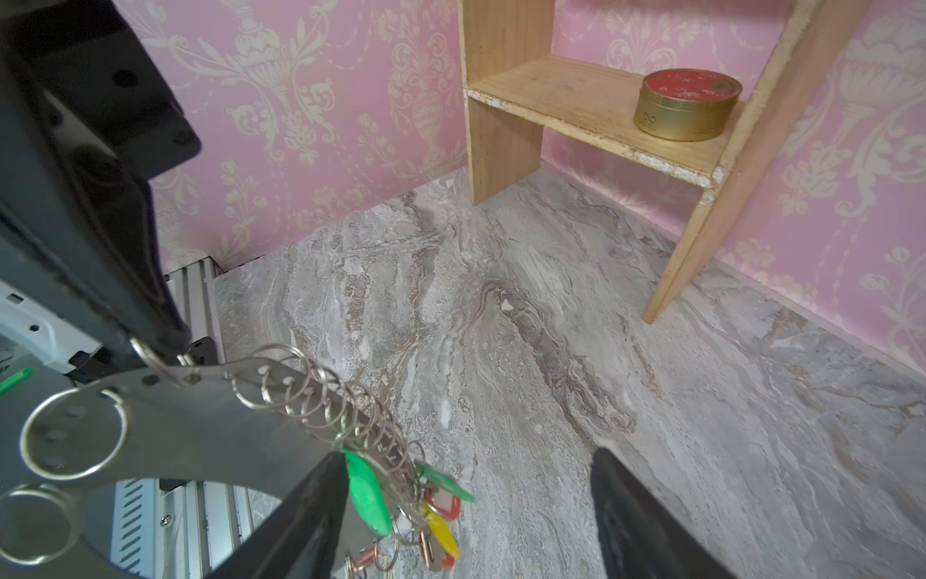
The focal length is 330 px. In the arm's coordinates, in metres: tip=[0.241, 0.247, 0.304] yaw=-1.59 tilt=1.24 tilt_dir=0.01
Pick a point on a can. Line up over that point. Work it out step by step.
Can: at (686, 101)
Spot straight below the gripper: (484, 574)
Error right in the picture ≈ 0.232 m
Error up in the picture ≈ 0.332 m
Picture right, in the arm's axes = (cos(yaw), sin(yaw)) = (cos(-1.59), sin(-1.59)) = (-0.019, -1.000)
Picture up, in the arm's axes = (-sin(yaw), cos(yaw)) = (1.000, -0.019)
Move = error right * picture right + error up * picture up = 0.232 * (-0.019, -1.000) + 0.332 * (1.000, -0.019) = (0.328, -0.238) m
Target = tip + move = (0.241, 0.247) + (0.328, -0.238) = (0.569, 0.009) m
Distance to move = sqrt(0.328^2 + (-0.238)^2) = 0.405 m
Already lined up (within 0.02 m)? 0.405 >= 0.02, so no
